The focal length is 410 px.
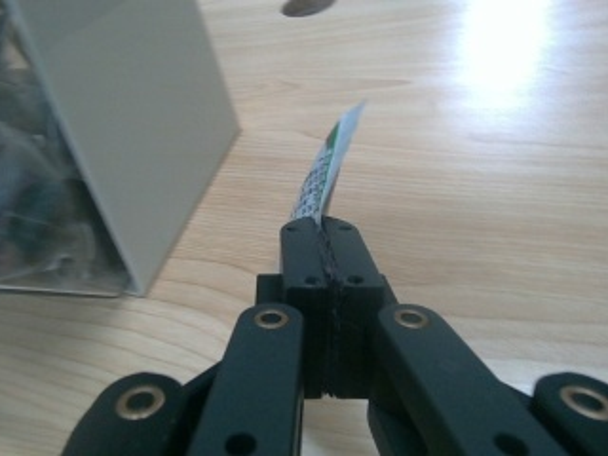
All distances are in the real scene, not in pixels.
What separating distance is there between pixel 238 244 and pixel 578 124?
179 mm

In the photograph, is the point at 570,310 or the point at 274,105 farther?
the point at 274,105

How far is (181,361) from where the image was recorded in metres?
0.169

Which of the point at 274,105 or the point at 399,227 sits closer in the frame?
the point at 399,227

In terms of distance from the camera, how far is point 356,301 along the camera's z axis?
78mm

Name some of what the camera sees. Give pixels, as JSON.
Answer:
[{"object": "thin green-and-white packet", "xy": [327, 175]}]

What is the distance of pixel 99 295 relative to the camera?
182 mm

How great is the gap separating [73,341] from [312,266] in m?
0.153

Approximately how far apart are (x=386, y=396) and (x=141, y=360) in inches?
5.32

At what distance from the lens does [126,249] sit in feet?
0.579

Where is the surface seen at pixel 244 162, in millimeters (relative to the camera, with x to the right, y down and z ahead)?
(-36, -39, 243)

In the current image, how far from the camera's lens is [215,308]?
182 millimetres

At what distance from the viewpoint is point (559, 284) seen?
0.163 m

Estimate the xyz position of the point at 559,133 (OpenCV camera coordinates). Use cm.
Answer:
(12.6, -4.7, 21.1)

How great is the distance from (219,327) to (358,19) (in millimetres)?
272

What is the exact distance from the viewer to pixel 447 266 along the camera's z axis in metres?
0.176

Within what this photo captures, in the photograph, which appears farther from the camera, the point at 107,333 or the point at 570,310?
the point at 107,333

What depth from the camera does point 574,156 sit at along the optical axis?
200 mm
